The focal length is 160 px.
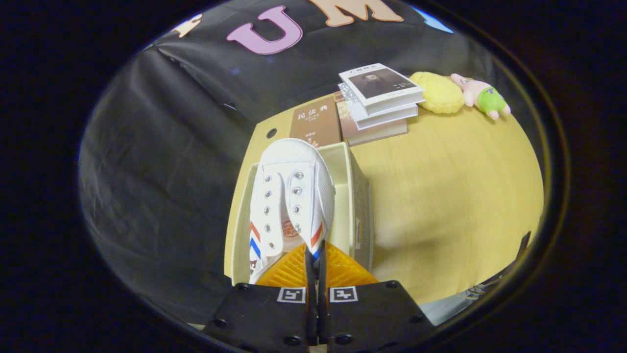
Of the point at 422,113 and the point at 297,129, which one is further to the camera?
the point at 297,129

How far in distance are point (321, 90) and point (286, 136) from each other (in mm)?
383

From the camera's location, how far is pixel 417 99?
290mm

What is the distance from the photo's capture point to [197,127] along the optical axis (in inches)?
25.05

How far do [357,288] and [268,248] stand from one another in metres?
0.089

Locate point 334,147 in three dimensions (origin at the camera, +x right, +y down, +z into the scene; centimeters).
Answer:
(2.6, -5.9, 22.8)

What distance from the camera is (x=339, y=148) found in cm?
22.9

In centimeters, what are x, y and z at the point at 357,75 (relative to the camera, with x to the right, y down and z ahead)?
(13.2, -40.5, 40.2)

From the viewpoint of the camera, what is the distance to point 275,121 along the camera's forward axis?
0.709m

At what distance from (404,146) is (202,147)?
89.3 cm

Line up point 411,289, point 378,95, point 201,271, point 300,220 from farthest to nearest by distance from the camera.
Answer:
point 201,271, point 378,95, point 411,289, point 300,220

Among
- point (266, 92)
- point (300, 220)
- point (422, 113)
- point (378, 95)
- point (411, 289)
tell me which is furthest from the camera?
point (266, 92)

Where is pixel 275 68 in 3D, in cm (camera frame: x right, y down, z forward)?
(-20.4, -64.5, 57.5)

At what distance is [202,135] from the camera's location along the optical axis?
66.8 cm

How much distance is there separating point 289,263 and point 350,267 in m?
0.044

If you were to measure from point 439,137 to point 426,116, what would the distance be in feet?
0.308

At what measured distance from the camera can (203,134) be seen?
67.1 cm

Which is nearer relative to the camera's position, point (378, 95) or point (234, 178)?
point (378, 95)

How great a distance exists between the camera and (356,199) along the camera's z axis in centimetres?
19.9

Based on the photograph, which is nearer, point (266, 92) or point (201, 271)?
point (201, 271)

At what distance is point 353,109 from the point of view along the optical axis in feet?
1.235

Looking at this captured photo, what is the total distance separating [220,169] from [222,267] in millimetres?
597

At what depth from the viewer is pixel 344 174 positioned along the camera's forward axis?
1.073 ft
